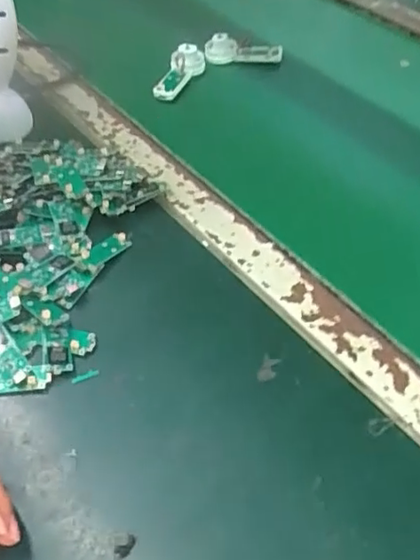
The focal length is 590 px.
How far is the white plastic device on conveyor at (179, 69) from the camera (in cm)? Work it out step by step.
Opposite edges: (153, 95), (201, 50)
Actual size ~ 7.5 cm
Size in pixels = sqrt((201 - 153)**2 + (95 - 50)**2) = 66 px
Distance = focal length * actual size / size in pixels = 590 * 7.5 / 66 = 67.0 cm
